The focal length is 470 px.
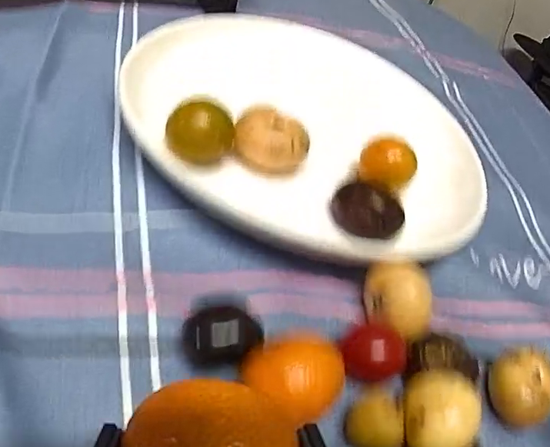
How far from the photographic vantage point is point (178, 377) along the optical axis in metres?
0.193

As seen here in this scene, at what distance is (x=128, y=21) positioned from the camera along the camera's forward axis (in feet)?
1.295

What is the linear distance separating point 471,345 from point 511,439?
0.198ft

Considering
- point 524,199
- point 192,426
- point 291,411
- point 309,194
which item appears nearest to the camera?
point 192,426

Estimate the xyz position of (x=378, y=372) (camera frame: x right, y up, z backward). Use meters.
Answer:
(0.049, -0.066, -0.205)

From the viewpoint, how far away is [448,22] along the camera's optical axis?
0.618 m

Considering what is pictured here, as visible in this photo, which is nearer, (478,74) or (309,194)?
(309,194)

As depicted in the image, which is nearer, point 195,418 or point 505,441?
point 195,418

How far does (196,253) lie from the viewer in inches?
9.41

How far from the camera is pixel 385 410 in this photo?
0.187 meters

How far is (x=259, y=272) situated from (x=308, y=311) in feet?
0.104

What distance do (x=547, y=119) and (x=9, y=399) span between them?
2.022 ft

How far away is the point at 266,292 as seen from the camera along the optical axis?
0.236 m

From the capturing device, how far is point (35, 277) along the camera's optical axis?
0.659 ft

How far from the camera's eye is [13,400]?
0.158 metres

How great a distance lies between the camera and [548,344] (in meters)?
0.274

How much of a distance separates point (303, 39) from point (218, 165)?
0.594 ft

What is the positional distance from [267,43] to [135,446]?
0.350 m

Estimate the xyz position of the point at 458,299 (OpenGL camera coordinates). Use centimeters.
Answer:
(11.4, -4.2, -27.4)

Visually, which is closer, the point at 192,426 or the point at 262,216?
the point at 192,426

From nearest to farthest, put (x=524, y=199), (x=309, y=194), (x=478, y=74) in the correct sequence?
(x=309, y=194) < (x=524, y=199) < (x=478, y=74)

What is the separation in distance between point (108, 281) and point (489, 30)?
1.395 m

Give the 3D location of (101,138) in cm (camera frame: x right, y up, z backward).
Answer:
(-10.3, 5.5, -27.2)
